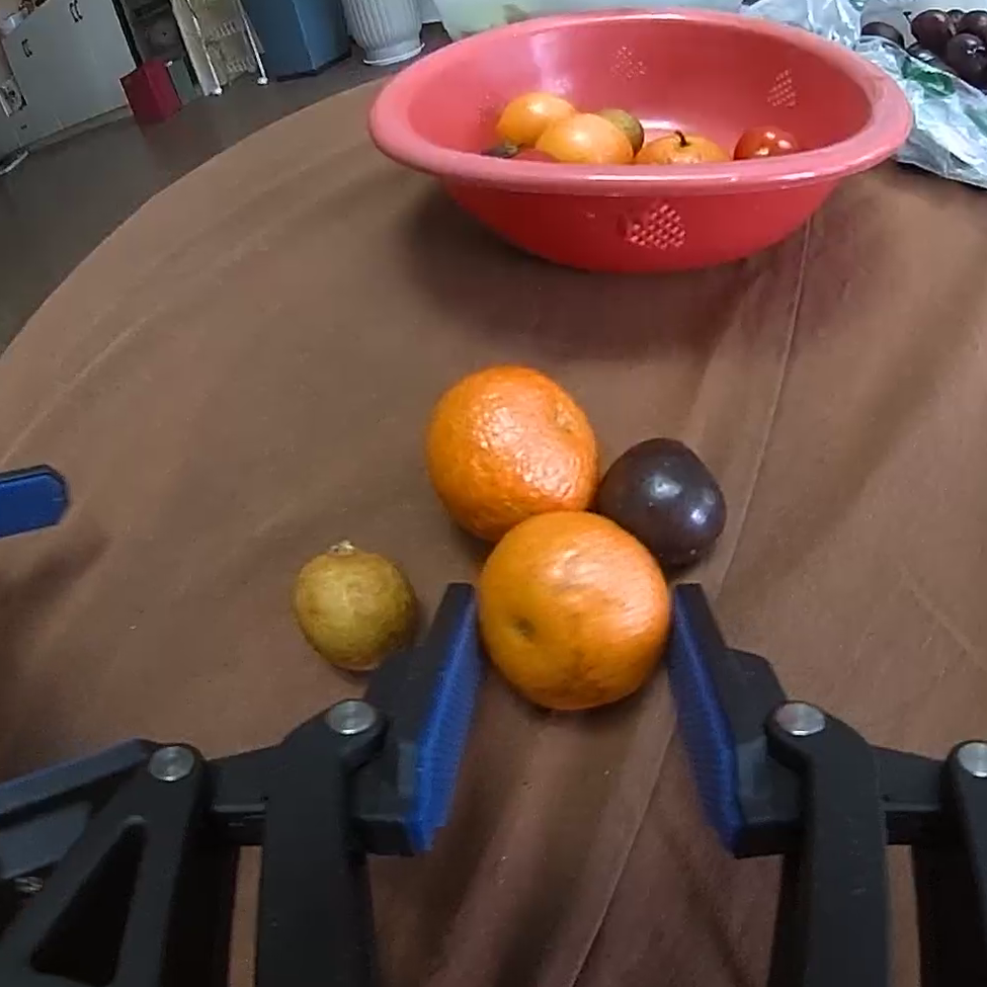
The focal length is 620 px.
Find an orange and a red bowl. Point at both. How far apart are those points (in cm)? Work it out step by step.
Orange: at (572, 594), depth ≈ 10.4 cm
Red bowl: at (713, 74), depth ≈ 25.2 cm
Offset across the image ≈ 21.3 cm
Depth offset = 25.2 − 10.4 = 14.8 cm
Straight-line distance = √(offset across the image² + depth offset²) = √(21.3² + 14.8²) = 25.9 cm
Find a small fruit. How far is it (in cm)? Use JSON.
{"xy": [583, 138], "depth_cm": 20.6}
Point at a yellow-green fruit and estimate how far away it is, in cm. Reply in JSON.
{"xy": [353, 599], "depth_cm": 11.6}
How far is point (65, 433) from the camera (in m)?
0.191
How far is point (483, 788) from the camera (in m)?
0.111
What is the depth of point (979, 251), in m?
0.202
